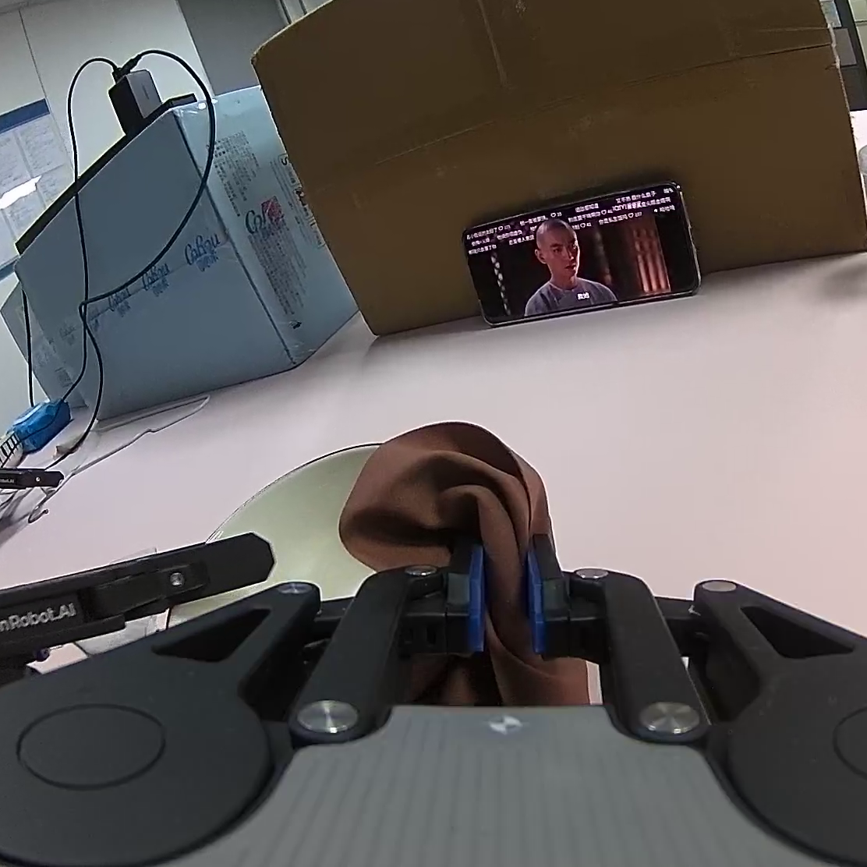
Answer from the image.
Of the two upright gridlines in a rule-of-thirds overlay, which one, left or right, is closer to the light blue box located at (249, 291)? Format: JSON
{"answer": "left"}
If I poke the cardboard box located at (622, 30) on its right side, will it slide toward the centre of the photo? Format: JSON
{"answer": "yes"}
